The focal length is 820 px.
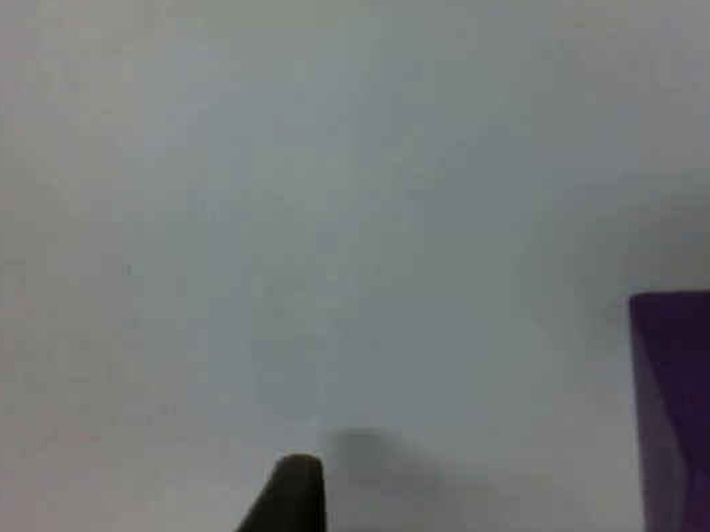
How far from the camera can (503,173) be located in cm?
13.4

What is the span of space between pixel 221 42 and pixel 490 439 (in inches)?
3.15

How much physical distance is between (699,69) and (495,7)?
3.5 cm

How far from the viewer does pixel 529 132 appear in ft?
0.442

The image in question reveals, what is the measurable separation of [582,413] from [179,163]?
78 millimetres

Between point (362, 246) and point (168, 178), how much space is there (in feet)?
0.116

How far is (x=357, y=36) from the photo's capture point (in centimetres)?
14.1

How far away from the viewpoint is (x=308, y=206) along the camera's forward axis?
13.7 centimetres

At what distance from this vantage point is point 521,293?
0.129 meters

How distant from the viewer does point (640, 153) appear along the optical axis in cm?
13.3

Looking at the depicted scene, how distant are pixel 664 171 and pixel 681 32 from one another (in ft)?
0.081

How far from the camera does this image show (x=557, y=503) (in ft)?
0.395

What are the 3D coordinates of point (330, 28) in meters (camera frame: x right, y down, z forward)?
(-0.004, -0.040, 0.142)

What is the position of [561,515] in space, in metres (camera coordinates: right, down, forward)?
(0.030, 0.037, 0.120)

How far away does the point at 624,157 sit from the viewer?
0.435 ft

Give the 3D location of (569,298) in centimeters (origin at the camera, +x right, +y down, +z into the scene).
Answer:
(3.3, 0.5, 12.8)

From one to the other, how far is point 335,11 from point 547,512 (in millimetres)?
89

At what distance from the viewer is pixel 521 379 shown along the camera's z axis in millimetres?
125
